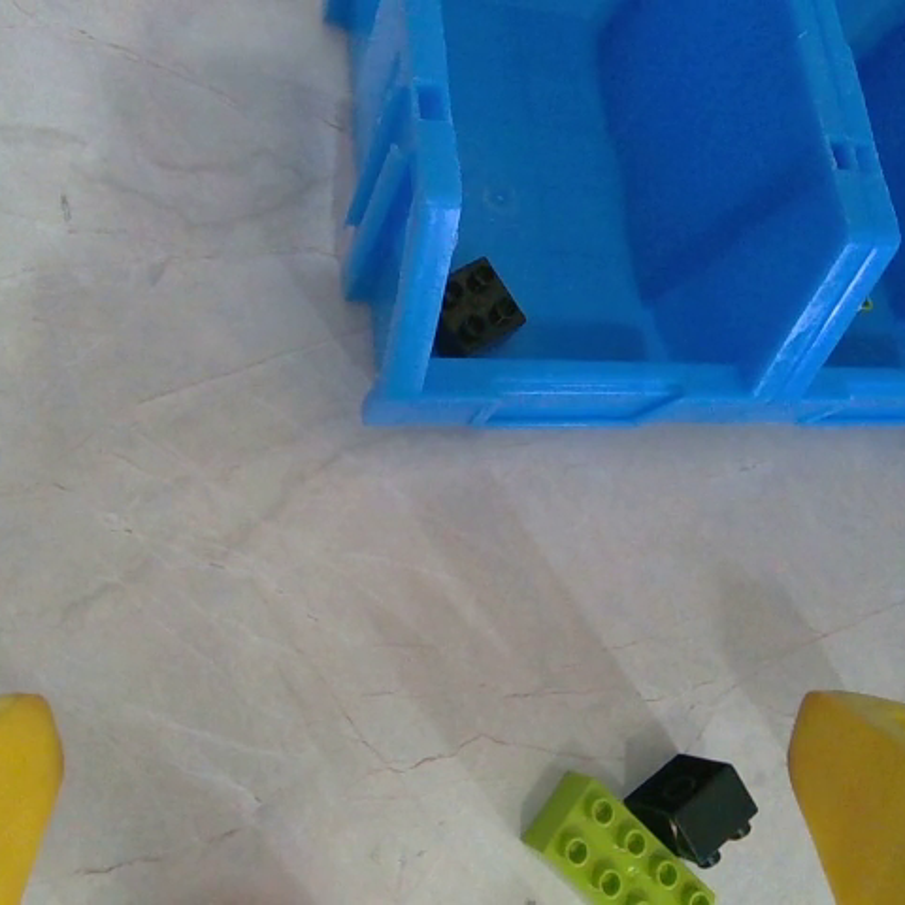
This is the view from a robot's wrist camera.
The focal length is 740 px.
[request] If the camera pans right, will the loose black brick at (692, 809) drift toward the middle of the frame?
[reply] yes
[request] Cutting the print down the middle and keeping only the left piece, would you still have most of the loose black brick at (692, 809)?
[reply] no
